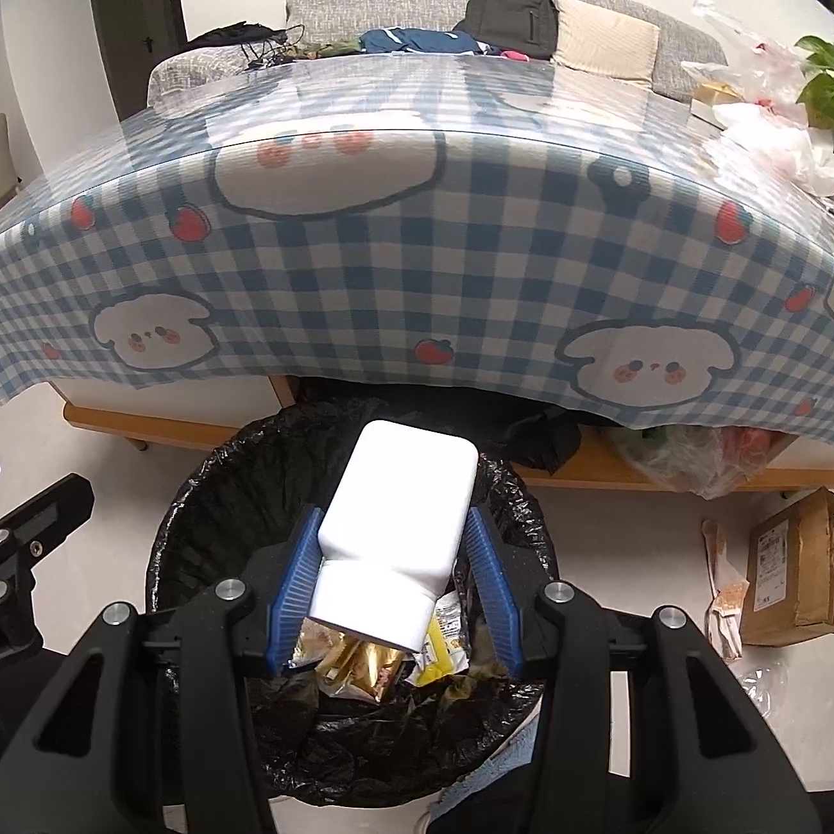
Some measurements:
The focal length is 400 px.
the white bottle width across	39 millimetres.
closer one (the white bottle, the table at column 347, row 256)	The white bottle.
